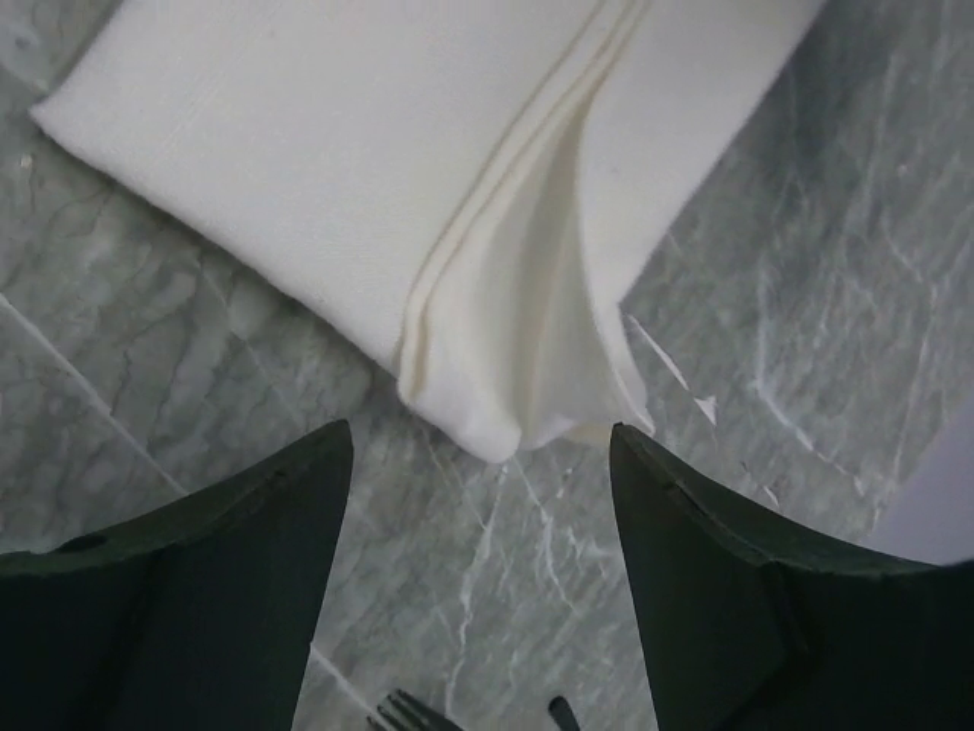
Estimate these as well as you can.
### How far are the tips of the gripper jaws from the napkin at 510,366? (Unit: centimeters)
6 centimeters

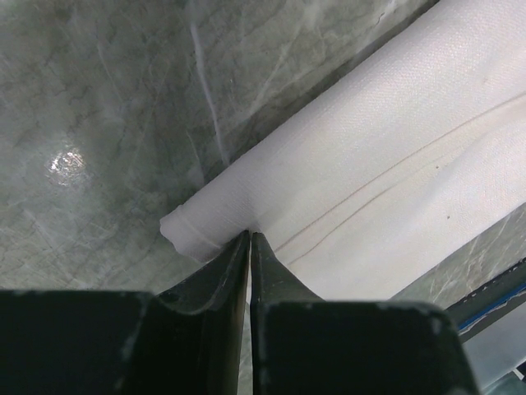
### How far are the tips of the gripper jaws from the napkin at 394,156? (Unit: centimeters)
8 centimeters

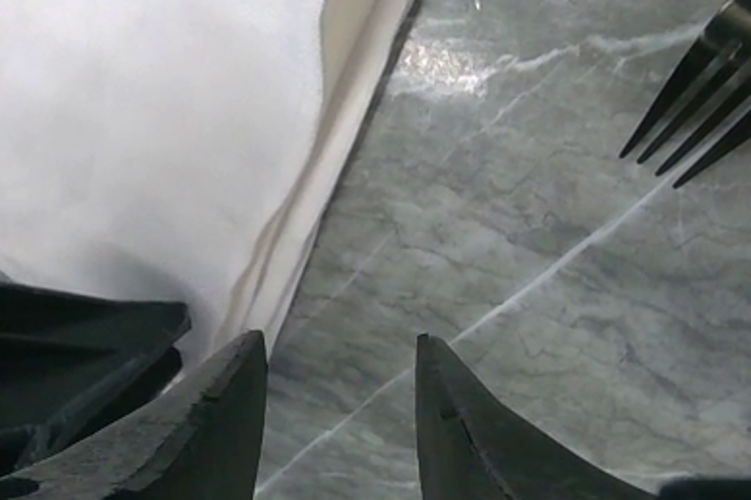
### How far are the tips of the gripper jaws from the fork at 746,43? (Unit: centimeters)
12 centimeters

